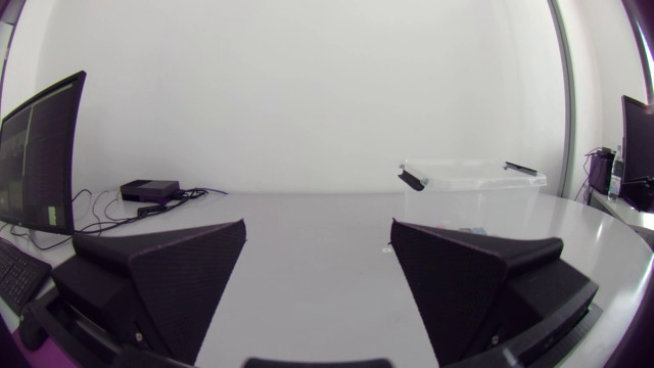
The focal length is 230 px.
- Need to know if pixel (421, 331) is further from the camera than pixel (345, 139).
A: Yes
B: No
- B: No
- Need to know if pixel (254, 321) is further from the camera than pixel (410, 153).
A: No
B: Yes
- A: No
- Need to know if pixel (319, 277) is further from the camera than pixel (272, 233).
A: No
B: Yes
- A: No
- depth from camera for pixel (376, 329)
A: 358mm
B: 237mm
- B: 237mm
- how far away is pixel (376, 329) from pixel (254, 321)
A: 96mm
B: 160mm
- B: 160mm
